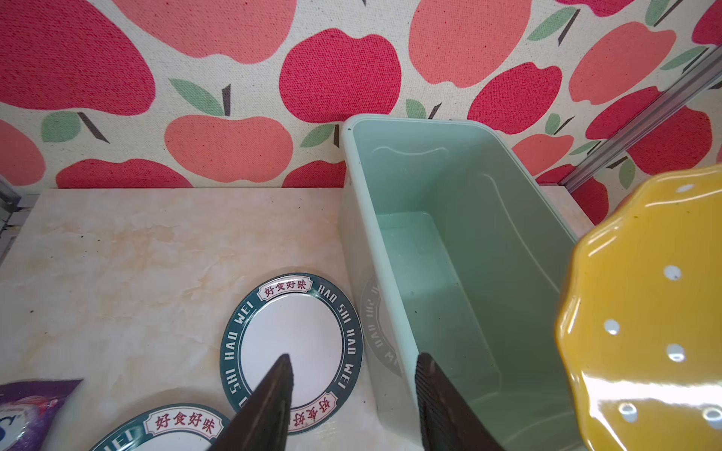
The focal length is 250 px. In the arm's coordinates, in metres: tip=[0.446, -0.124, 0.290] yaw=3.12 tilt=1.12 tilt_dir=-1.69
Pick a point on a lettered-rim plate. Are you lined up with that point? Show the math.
Lettered-rim plate: at (309, 415)
Going straight down, the gripper lands at: (309, 405)
Offset right in the picture ≈ 0.001 m
Offset up in the picture ≈ -0.010 m
Picture right, in the arm's axes = (cos(yaw), sin(yaw)) = (cos(3.12), sin(3.12)) = (-1.000, 0.022)
Picture up, in the arm's axes = (-sin(yaw), cos(yaw)) = (-0.022, -1.000)
Move = offset right × picture right + offset up × picture up = 0.001 × (-1.000, 0.022) + (-0.010) × (-0.022, -1.000) = (-0.001, 0.010) m
Target = tip + move = (0.446, -0.124) + (-0.001, 0.010) = (0.445, -0.114) m
Distance to move = √((-0.001)² + 0.010²) = 0.010 m
Lined up (within 0.02 m)? 0.010 < 0.02, so yes
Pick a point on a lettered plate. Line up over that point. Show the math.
Lettered plate: at (297, 317)
Going straight down, the gripper lands at: (309, 405)
Offset right in the picture ≈ -0.027 m
Offset up in the picture ≈ 0.099 m
Picture right, in the arm's axes = (cos(yaw), sin(yaw)) = (cos(3.12), sin(3.12)) = (-1.000, 0.022)
Picture up, in the arm's axes = (-sin(yaw), cos(yaw)) = (-0.022, -1.000)
Move = offset right × picture right + offset up × picture up = -0.027 × (-1.000, 0.022) + 0.099 × (-0.022, -1.000) = (0.025, -0.100) m
Target = tip + move = (0.446, -0.124) + (0.025, -0.100) = (0.471, -0.224) m
Distance to move = √(0.025² + (-0.100)²) = 0.103 m
Already lined up (within 0.02 m)? 0.103 ≥ 0.02, so no
